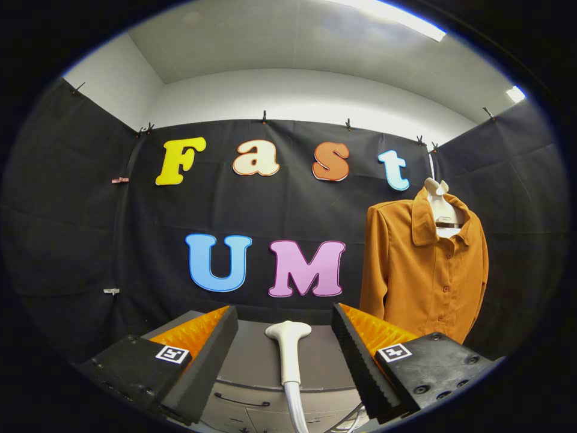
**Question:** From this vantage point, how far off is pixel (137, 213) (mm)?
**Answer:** 856 millimetres

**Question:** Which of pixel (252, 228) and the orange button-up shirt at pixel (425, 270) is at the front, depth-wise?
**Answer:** The orange button-up shirt at pixel (425, 270)

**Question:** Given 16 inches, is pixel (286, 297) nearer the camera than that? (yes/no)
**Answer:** No

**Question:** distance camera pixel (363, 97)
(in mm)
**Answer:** 1126 millimetres

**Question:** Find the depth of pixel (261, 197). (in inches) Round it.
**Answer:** 37 inches

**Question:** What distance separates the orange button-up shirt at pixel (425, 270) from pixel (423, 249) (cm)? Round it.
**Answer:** 6 centimetres

